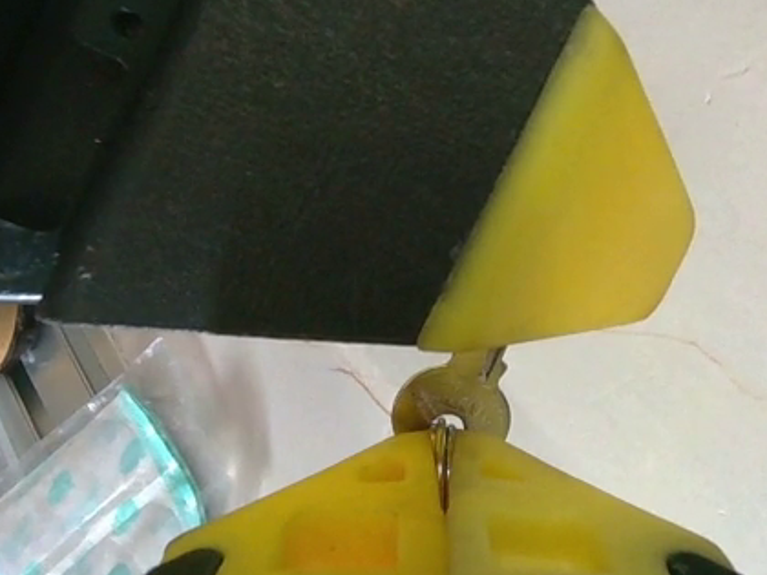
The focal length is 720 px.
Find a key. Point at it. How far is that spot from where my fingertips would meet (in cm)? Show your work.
Where the fingertips would meet: pixel (445, 471), depth ≈ 9.4 cm
Key: pixel (461, 389), depth ≈ 9.4 cm
Forward = object depth - fingertip depth = 9.4 - 9.4 = 0.0 cm
Right of the fingertips ≈ 0.2 cm
Down from the fingertips ≈ -1.1 cm
Distance = √(forward² + right² + down²) = √(0.0² + 0.2² + (-1.1)²) = 1.1 cm
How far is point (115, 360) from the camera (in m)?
0.255
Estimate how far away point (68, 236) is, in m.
0.064
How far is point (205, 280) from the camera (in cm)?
6.4
